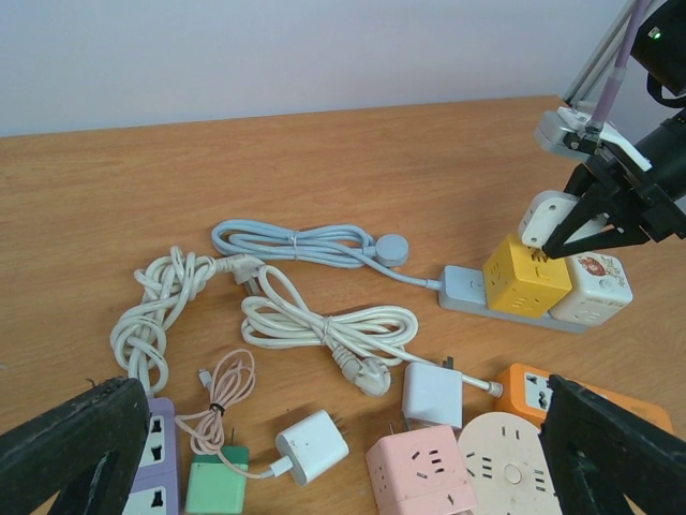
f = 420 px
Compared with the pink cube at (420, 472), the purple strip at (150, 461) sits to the left in the photo.
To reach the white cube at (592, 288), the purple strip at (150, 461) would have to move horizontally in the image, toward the right.
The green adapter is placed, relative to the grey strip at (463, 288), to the left in this shot.
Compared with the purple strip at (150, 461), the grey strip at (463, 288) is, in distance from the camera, farther.
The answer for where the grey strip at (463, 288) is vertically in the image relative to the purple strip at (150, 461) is up.
